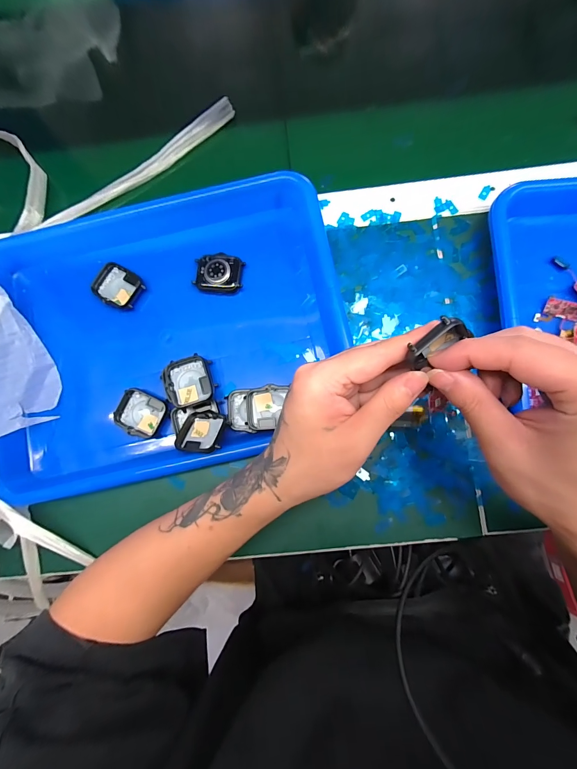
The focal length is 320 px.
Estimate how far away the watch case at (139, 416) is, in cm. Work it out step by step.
Endpoints: (118, 403), (160, 424)
True size: about 4.3 cm
Size in the image = sqrt((160 - 118)^2 + (424 - 403)^2) = 47 px
Distance from the camera = focal length * true size / size in the image = 320 * 4.3 / 47 = 29.3 cm
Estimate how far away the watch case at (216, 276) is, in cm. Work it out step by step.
Endpoints: (196, 273), (242, 273)
True size: about 4.5 cm
Size in the image = 242 - 196 = 46 px
Distance from the camera = focal length * true size / size in the image = 320 * 4.5 / 46 = 31.3 cm
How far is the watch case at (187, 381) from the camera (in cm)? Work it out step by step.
Endpoints: (181, 359), (195, 407)
True size: about 4.5 cm
Size in the image = sqrt((195 - 181)^2 + (407 - 359)^2) = 50 px
Distance from the camera = focal length * true size / size in the image = 320 * 4.5 / 50 = 28.8 cm
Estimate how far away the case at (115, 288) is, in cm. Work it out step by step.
Endpoints: (99, 273), (135, 299)
True size: about 4.4 cm
Size in the image = sqrt((135 - 99)^2 + (299 - 273)^2) = 44 px
Distance from the camera = focal length * true size / size in the image = 320 * 4.4 / 44 = 32.0 cm
